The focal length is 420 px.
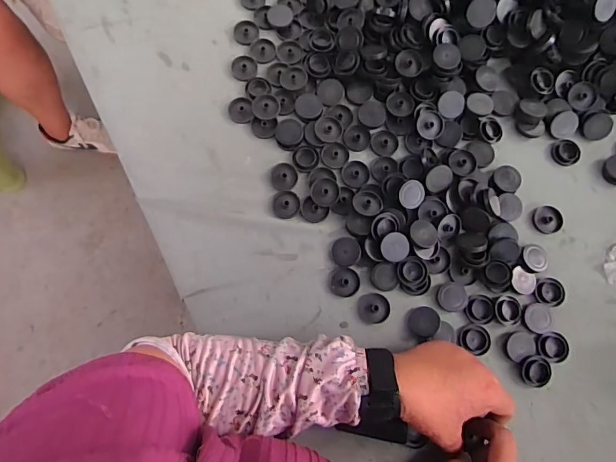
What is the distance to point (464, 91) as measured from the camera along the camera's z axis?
52.4cm

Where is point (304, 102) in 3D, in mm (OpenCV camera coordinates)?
(-5, -156, 514)

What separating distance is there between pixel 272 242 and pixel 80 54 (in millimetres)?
341

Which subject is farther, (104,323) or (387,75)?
(104,323)

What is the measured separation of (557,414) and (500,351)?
0.087 m

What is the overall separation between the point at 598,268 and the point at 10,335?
1.254 meters

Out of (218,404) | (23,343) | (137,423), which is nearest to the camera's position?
(137,423)

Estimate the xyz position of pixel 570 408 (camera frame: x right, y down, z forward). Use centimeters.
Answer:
(28.1, 19.0, 45.3)

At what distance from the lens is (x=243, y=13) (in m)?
0.546

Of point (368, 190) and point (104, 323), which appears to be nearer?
point (368, 190)

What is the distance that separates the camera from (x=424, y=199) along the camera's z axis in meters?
0.488

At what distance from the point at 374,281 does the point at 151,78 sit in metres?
0.370

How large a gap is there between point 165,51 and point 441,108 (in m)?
0.354

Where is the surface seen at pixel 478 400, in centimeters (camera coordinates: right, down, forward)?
(15.4, 15.3, 38.2)

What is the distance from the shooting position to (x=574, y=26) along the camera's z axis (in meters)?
0.500

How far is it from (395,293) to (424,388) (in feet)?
0.396

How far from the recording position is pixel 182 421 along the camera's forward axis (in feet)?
0.955

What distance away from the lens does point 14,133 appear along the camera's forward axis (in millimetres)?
1240

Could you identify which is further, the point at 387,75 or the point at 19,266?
the point at 19,266

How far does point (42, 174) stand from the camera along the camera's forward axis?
118.5 cm

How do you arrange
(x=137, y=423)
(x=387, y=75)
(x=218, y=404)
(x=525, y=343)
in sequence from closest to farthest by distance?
(x=137, y=423) < (x=218, y=404) < (x=525, y=343) < (x=387, y=75)

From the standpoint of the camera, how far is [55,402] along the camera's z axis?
0.271m

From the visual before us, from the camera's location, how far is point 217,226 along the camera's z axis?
0.484m
